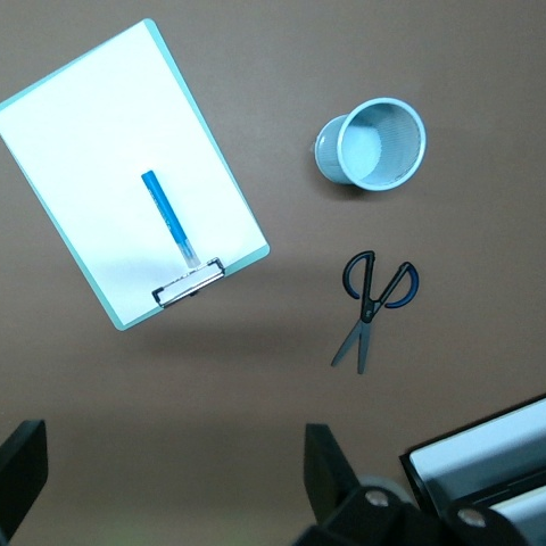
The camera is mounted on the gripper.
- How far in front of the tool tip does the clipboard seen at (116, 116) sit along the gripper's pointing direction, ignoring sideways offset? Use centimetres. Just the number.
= 38.4
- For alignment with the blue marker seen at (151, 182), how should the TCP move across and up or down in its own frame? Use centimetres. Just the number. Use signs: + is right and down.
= -5.3, -12.7
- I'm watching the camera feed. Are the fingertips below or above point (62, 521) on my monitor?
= above
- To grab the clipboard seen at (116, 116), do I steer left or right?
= left
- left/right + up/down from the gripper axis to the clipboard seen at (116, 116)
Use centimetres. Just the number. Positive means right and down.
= -9.5, -20.5
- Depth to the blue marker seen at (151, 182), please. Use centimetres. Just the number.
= 52.4
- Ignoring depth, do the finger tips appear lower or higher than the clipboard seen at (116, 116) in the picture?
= lower
